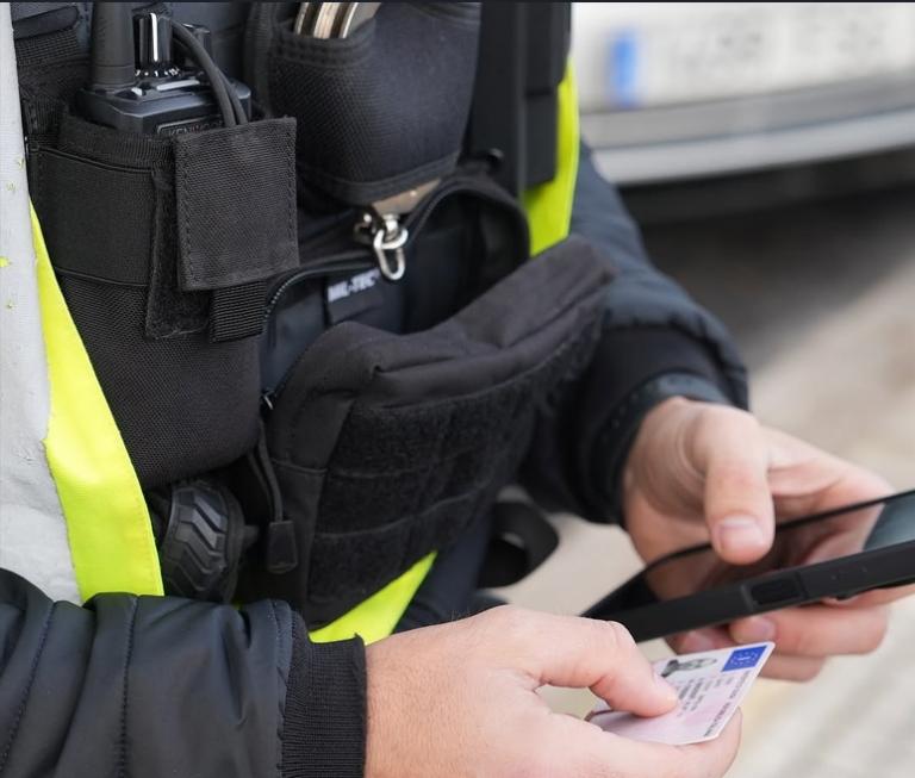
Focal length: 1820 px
[INFO] width of the jacket cuff near (617, 394) (cm): 8.9
[INFO] the jacket cuff near (617, 394) camera distance (cm): 85.2
[INFO] the black pouch near (417, 428) estimated length (cm): 19.1
